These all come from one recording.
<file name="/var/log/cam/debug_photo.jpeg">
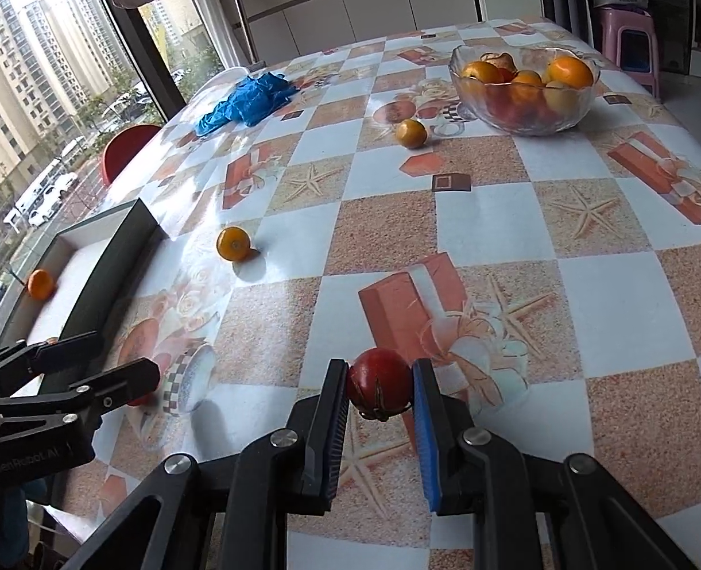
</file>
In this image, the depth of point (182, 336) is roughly 8.2 in.
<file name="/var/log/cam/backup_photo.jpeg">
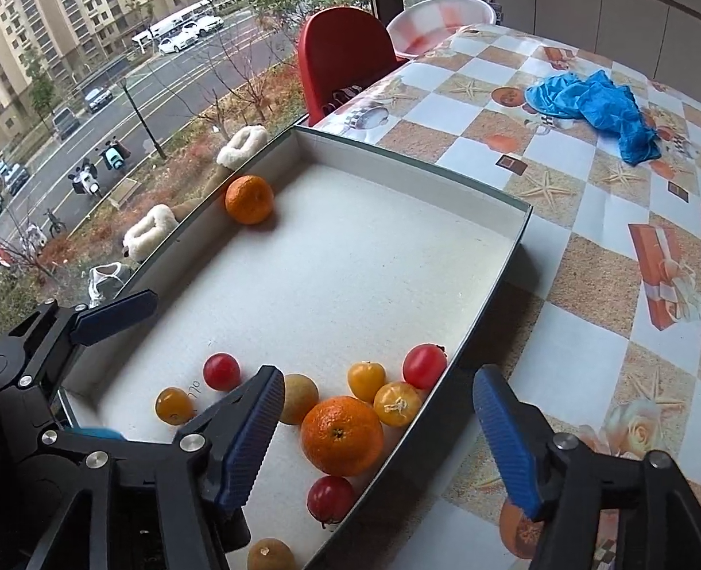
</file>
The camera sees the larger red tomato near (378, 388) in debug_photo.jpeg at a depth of 4.1 in.
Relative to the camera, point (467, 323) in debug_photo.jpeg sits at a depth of 6.1 in.
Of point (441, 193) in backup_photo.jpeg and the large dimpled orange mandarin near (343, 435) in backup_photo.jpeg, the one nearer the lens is the large dimpled orange mandarin near (343, 435) in backup_photo.jpeg.
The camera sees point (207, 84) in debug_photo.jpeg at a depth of 48.7 in.
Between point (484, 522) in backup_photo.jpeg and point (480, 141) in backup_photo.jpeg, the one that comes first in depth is point (484, 522) in backup_photo.jpeg.
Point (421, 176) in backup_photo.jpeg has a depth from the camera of 9.1 in.
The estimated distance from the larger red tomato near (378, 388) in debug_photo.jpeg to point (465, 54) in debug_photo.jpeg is 11.5 in.
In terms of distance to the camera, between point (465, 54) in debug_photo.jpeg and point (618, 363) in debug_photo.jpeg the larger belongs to point (465, 54) in debug_photo.jpeg.
